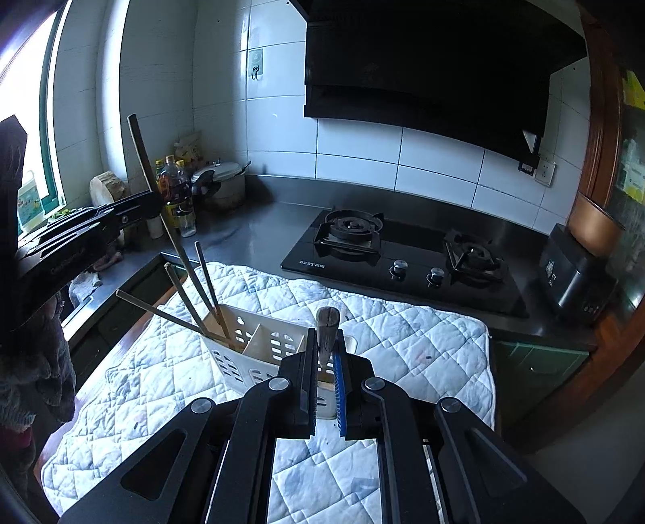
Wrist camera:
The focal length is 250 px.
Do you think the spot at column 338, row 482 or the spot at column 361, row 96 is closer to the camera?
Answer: The nearer one is the spot at column 338, row 482.
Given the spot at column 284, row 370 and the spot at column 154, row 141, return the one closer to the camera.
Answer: The nearer one is the spot at column 284, row 370.
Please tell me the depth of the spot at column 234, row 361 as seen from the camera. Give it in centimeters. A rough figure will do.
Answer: Maybe 28 centimetres.
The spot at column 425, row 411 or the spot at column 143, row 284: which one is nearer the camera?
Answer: The spot at column 425, row 411.
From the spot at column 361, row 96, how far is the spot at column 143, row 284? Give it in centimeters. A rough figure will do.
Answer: Approximately 96 centimetres.
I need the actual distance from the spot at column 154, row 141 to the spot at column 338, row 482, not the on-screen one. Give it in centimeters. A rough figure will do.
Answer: My estimate is 123 centimetres.
